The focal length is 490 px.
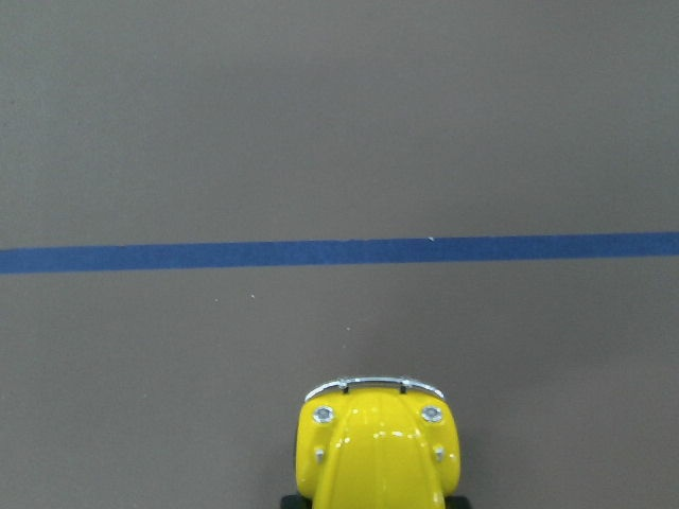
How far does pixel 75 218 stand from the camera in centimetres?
19.9

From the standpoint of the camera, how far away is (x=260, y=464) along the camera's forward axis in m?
0.19

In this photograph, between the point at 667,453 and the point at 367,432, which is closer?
the point at 367,432

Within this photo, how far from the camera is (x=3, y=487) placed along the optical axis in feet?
0.58

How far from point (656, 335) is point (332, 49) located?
0.19 metres

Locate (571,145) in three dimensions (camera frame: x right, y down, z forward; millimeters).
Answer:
(103, -49, 218)

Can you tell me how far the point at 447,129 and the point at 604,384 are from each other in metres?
0.12

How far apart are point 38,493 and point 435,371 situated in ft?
0.51

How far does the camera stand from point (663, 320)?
20.7cm

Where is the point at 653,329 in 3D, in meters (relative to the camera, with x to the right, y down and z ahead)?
(0.132, 0.031, 0.206)

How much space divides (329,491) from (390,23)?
194 mm

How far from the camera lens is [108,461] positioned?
18.3 centimetres

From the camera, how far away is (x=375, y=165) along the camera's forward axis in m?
0.21

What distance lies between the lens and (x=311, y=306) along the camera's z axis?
0.20 m

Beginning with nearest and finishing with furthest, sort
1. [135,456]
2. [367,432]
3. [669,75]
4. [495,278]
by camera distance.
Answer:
[367,432] → [135,456] → [495,278] → [669,75]

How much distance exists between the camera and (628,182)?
21.6 centimetres

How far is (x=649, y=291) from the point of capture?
20.9 centimetres

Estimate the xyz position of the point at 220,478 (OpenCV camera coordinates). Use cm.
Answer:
(-4.5, 8.4, 18.5)

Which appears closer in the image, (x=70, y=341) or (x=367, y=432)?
(x=367, y=432)

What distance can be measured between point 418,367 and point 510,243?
0.215 ft

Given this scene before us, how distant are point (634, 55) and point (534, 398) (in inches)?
6.49

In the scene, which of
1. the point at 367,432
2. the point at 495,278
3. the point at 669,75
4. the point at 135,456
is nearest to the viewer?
the point at 367,432

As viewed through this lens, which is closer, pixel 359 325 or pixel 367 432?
pixel 367 432
